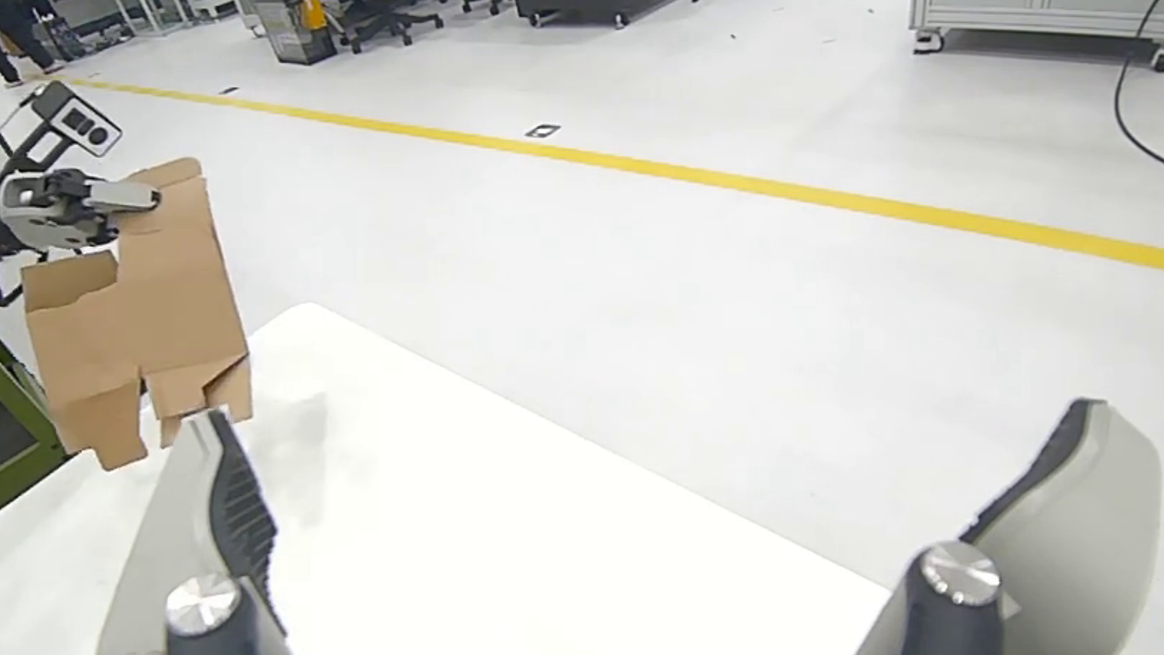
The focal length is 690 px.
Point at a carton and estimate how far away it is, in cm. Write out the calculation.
Location: (142, 317)
Endpoints: (32, 344), (233, 291)
Apparent size = √((233 - 32)² + (344 - 291)²) = 208 px
Real size ≈ 14.5 cm
Depth = focal length × real size / apparent size = 690 × 14.5 / 208 = 48.1 cm
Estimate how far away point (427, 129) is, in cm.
280.4
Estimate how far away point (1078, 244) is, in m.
1.75
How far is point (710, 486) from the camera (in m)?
1.32
